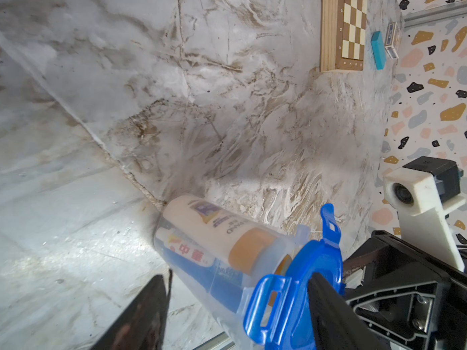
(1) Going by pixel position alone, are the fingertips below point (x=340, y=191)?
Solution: yes
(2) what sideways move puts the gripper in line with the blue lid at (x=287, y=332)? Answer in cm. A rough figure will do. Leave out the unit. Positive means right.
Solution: +3
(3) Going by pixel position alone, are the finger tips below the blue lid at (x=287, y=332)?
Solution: no
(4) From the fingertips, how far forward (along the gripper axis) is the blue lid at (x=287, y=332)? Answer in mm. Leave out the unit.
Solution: 12
